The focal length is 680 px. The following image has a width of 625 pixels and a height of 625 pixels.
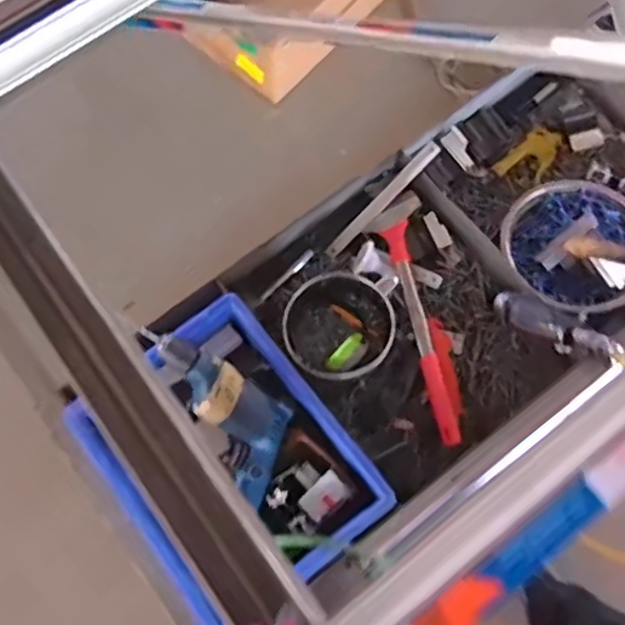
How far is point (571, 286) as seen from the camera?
950 millimetres

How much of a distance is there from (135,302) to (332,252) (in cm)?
58.8

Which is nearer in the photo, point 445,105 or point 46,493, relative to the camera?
point 46,493

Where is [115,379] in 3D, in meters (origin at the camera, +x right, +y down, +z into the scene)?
(-0.182, 0.062, 0.622)

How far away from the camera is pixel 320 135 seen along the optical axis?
1.64m

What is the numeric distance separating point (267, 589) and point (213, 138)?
109.7 cm

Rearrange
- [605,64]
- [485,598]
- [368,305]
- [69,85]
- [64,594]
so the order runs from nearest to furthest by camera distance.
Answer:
[485,598] < [605,64] < [368,305] < [64,594] < [69,85]

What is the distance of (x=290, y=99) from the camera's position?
1.62 m

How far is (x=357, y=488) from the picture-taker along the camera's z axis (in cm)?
84.7

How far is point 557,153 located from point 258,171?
2.174 ft

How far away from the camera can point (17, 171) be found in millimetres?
1331

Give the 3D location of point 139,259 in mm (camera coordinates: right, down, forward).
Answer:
(-369, -113, 1445)

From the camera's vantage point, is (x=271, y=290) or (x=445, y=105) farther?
(x=445, y=105)

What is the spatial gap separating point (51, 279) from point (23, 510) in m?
0.70

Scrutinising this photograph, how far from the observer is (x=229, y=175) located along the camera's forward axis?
4.864 feet

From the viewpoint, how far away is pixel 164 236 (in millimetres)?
1464

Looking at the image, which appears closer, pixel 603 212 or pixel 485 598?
pixel 485 598

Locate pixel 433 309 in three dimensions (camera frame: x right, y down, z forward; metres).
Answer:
(0.174, -0.004, 0.986)

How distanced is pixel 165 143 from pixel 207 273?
28.9 centimetres

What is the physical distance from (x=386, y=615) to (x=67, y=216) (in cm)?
108.3

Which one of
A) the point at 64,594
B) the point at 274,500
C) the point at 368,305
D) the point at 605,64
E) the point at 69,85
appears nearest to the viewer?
the point at 605,64

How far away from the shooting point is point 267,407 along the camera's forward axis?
0.85 meters

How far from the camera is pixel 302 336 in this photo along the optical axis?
0.96 metres
